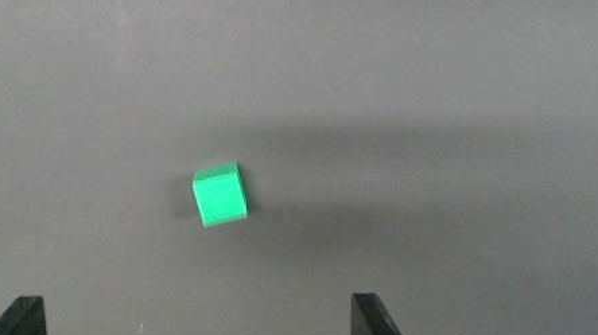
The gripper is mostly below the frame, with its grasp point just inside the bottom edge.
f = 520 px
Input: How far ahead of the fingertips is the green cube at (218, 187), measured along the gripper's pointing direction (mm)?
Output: around 234 millimetres
